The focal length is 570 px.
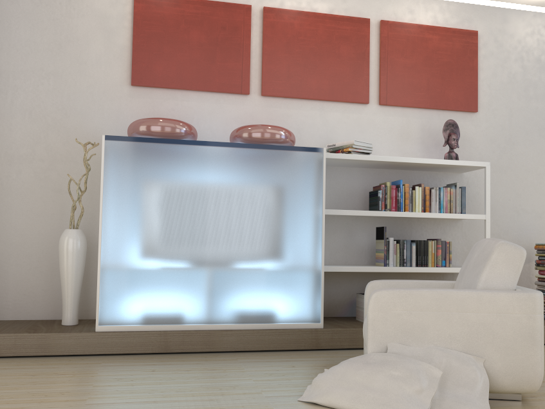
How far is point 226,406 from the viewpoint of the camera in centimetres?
278

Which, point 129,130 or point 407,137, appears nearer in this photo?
point 129,130

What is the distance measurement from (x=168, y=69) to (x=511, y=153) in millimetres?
3351

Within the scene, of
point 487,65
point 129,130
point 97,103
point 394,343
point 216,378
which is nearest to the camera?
point 394,343

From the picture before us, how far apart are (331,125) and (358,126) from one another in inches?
10.5

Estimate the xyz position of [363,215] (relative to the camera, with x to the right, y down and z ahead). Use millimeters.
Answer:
(758, 91, 4716)

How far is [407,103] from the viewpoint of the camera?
532cm

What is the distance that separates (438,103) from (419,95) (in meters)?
0.21

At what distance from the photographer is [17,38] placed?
468 cm

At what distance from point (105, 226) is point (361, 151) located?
218 cm

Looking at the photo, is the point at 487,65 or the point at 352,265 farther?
the point at 487,65

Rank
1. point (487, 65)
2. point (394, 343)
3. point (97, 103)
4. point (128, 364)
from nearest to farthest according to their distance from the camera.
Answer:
point (394, 343)
point (128, 364)
point (97, 103)
point (487, 65)

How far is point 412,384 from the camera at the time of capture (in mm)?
2668

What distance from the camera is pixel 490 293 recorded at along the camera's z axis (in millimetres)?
2910

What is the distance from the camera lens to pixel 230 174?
4.28 metres

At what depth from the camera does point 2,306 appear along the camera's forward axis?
4.53 metres

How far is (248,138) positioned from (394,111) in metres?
1.63

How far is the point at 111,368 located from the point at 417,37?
13.0ft

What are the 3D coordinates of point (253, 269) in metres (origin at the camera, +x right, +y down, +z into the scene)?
(-0.14, 0.49, 4.27)

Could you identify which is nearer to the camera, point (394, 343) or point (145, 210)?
point (394, 343)

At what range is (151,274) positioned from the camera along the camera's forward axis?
412 centimetres

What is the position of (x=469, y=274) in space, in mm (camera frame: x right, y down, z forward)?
(1143, 403, 3286)

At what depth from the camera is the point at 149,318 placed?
4.10 metres
